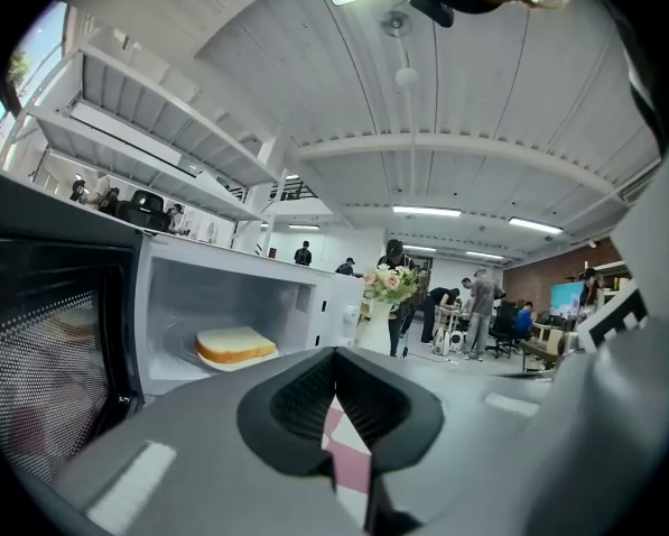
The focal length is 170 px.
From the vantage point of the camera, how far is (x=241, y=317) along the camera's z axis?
432 mm

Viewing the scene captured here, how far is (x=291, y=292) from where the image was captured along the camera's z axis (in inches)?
15.65

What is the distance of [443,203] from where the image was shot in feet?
9.335

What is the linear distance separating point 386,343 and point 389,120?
89.00 inches

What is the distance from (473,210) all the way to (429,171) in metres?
1.506

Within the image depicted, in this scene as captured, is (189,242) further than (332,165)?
No

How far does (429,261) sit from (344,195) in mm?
2872

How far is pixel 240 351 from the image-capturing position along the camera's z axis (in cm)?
25.4

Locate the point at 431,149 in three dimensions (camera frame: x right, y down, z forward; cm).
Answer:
(112.8, -137.6, 154.9)

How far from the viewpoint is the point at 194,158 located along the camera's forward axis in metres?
1.128

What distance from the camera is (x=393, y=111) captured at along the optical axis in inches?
54.62

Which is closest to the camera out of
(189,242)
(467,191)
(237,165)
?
(189,242)

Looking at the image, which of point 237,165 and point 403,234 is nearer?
point 237,165

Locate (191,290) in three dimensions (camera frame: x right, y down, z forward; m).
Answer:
(-0.375, 0.061, 0.366)

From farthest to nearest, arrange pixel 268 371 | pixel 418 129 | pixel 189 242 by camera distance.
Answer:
pixel 418 129, pixel 189 242, pixel 268 371

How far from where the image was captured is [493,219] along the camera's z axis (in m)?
2.650

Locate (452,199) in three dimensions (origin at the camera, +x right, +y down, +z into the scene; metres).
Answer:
(2.187, -1.284, 2.625)

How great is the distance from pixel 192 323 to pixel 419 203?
370.3 centimetres

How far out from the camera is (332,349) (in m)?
0.104

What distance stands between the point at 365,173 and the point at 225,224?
10.613 ft

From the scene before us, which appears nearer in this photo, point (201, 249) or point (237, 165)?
point (201, 249)

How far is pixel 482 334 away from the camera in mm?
2344

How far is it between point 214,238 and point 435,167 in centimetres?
449.8
